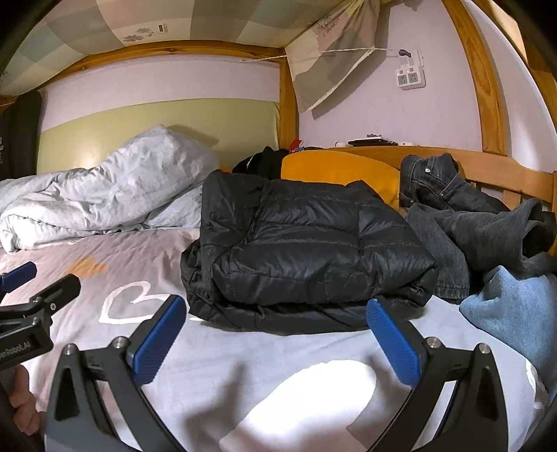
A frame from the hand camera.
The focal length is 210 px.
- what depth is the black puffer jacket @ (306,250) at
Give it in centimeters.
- 19.0 cm.
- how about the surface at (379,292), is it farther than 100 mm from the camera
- Yes.
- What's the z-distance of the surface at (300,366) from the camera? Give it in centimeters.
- 15.6 cm.
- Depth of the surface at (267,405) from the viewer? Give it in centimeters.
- 11.9 cm.
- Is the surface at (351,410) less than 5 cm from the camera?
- No.
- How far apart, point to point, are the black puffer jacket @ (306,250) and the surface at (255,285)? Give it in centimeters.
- 5.5 cm.
